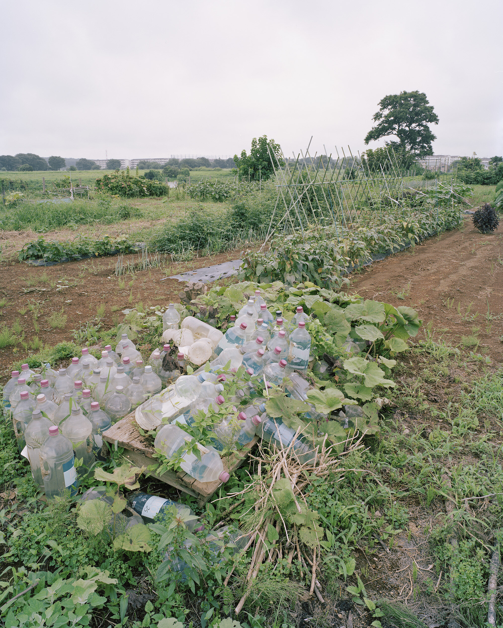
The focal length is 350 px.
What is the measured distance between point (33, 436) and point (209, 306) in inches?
68.5

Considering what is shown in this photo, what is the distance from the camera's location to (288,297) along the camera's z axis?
3.32 metres

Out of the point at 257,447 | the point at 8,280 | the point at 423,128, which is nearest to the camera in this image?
the point at 257,447

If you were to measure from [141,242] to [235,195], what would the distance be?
6.07m

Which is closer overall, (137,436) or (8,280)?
(137,436)

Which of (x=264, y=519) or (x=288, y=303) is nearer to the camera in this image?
(x=264, y=519)

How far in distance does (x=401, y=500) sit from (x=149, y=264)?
19.5 feet

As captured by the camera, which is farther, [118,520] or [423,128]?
[423,128]

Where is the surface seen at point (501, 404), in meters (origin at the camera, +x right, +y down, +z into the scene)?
(1.91, 0.69, 2.68)

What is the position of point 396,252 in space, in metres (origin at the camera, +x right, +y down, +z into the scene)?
(3.41, -1.44, 8.23)

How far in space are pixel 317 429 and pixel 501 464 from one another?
1.18m

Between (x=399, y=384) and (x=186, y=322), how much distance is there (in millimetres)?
1922

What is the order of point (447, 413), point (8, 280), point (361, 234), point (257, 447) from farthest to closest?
point (361, 234) → point (8, 280) → point (447, 413) → point (257, 447)

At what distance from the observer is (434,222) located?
9.79 m

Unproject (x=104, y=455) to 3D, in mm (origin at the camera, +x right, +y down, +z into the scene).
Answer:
(-836, 804, 1995)

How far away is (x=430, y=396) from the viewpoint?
2840 mm

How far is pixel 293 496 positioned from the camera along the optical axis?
1.62m

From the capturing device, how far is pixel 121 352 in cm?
269

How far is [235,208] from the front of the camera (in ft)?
31.5

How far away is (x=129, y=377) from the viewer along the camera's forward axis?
7.70 feet

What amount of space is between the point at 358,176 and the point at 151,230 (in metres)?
5.81

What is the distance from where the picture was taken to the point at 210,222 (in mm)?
8703

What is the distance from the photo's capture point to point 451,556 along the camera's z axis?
1672 millimetres
